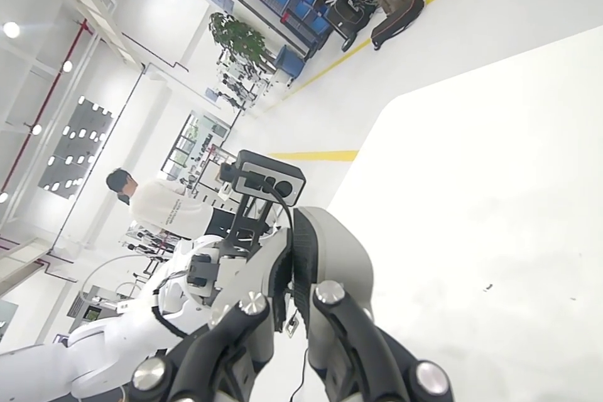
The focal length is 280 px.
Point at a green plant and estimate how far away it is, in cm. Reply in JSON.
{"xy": [233, 36], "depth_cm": 501.5}
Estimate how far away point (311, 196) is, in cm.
258.8
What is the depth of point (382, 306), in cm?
46.2
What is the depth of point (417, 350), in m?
0.38
